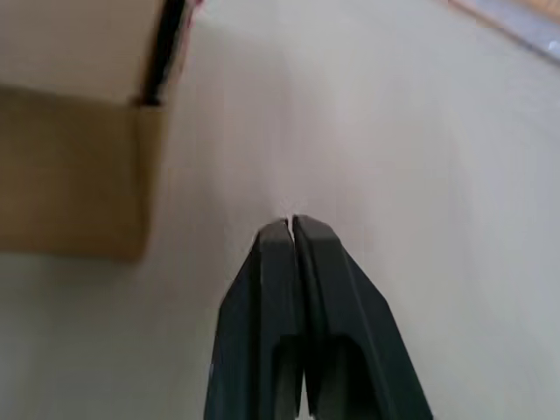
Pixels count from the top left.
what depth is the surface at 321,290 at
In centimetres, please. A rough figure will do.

Approximately 6 cm.

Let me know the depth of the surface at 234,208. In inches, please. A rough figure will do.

Close to 5 in.

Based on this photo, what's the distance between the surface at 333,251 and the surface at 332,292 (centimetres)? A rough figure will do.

About 1 cm apart.

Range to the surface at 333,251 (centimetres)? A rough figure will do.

About 7 cm.

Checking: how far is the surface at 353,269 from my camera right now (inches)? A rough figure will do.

About 3 in.

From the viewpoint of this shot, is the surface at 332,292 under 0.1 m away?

yes

